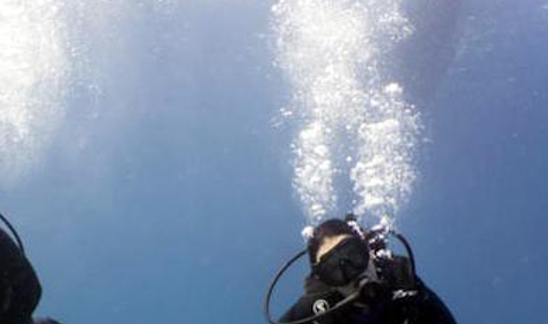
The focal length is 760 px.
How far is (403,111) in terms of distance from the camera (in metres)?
38.2

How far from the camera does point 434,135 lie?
51.2 meters

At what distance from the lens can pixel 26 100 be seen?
52.7m

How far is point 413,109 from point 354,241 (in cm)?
3339

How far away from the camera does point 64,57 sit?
4446 cm

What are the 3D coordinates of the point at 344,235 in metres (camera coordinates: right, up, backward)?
(0.40, -0.43, -4.45)

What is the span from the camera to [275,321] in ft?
15.1

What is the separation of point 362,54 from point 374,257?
92.5 ft

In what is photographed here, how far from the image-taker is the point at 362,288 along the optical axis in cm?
429

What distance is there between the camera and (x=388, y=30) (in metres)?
30.8

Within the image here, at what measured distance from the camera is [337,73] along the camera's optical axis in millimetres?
35909

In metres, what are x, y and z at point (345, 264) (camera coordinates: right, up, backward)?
(0.40, -0.58, -4.39)

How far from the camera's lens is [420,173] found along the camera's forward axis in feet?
199

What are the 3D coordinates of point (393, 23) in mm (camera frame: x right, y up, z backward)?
(4402, 5131, -30499)
